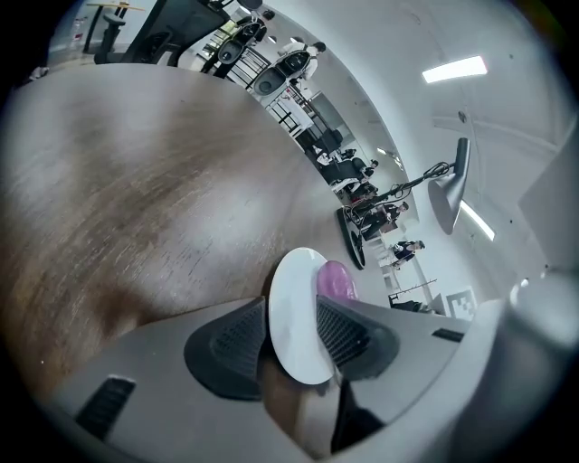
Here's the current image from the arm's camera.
Q: The plate is how far from the camera? Measure in meters. A rough figure will do. Tell me briefly.
A: It's roughly 0.12 m from the lens.
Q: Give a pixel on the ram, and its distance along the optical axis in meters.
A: I'd need a view that shows the ram, and this one doesn't.
Q: Locate an eggplant with one point.
A: (336,279)
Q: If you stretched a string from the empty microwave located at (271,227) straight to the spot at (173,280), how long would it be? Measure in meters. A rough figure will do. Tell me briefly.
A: I can't see the empty microwave here.
